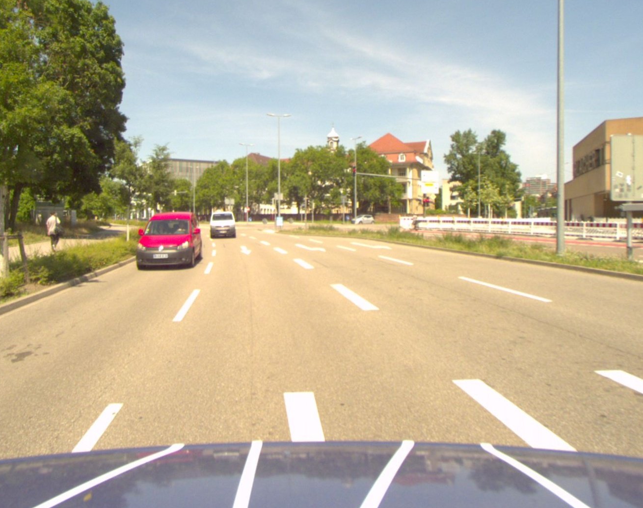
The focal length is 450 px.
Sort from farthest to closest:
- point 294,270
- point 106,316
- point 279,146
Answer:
point 279,146 > point 294,270 > point 106,316

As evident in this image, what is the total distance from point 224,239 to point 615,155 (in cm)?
2364

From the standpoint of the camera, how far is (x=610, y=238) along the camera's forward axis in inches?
1086

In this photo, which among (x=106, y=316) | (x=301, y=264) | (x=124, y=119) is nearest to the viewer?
(x=106, y=316)

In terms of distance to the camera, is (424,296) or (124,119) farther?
(124,119)

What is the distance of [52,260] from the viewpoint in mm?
11096

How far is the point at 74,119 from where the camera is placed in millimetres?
25514

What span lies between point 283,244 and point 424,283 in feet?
49.2

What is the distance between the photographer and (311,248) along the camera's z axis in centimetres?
2190

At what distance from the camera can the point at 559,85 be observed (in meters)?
14.0

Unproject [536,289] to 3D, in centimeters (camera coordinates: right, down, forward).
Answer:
(425, 68, 998)

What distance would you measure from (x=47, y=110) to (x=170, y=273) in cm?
612

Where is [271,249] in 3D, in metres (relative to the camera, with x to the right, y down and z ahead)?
(-2.67, -0.28, 22.02)

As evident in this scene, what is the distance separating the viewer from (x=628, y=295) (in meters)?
9.36

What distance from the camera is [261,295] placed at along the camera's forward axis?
374 inches

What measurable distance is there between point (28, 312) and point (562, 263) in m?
12.7

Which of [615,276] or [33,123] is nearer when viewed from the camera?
[33,123]

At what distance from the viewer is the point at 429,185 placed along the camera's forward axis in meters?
48.0

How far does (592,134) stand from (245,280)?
34.8 m

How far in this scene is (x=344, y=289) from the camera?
1019 centimetres

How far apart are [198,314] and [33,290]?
4239mm

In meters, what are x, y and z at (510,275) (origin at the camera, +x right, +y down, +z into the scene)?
(4.57, 0.48, 12.13)
